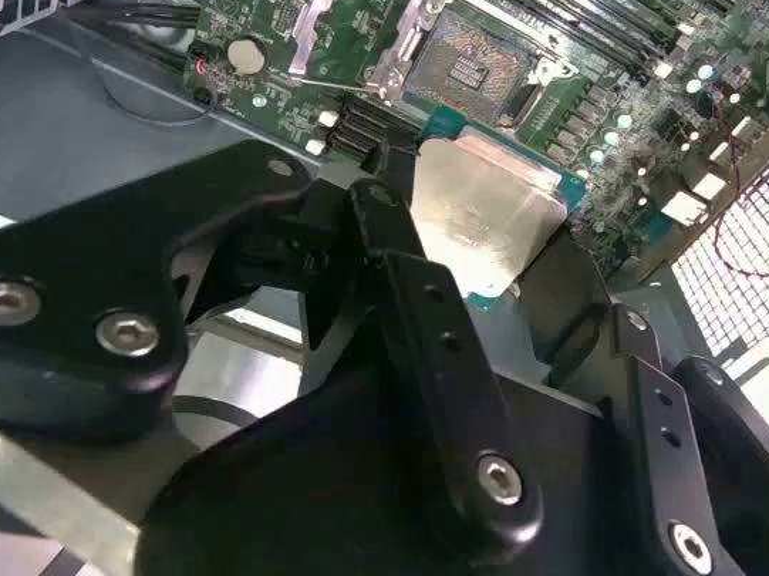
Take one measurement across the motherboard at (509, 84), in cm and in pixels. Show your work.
Real size ≈ 33.2 cm
Opposite edges: (188, 84), (766, 84)
Size in pixels = 766 - 188 = 578 px
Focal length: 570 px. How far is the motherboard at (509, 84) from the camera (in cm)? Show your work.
Distance from the camera = focal length * real size / size in pixels = 570 * 33.2 / 578 = 32.7 cm
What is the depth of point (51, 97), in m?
0.276
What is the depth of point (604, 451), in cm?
8.5
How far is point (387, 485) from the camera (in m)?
0.063
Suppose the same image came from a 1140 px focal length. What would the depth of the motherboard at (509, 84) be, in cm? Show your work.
Distance from the camera = focal length * real size / size in pixels = 1140 * 33.2 / 578 = 65.5 cm
